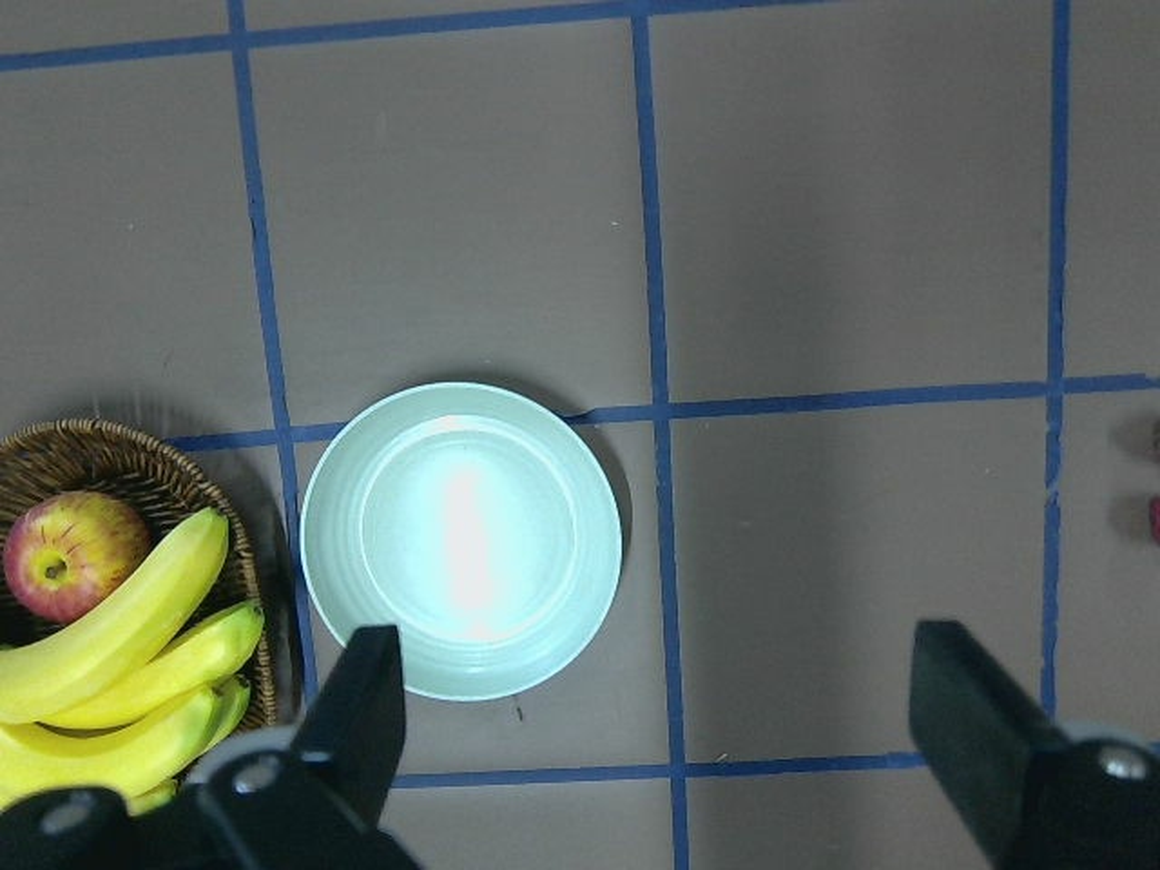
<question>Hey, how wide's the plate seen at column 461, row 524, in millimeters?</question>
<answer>Somewhere near 194 mm.</answer>
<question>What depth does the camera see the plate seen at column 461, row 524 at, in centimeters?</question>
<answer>About 52.8 cm.</answer>
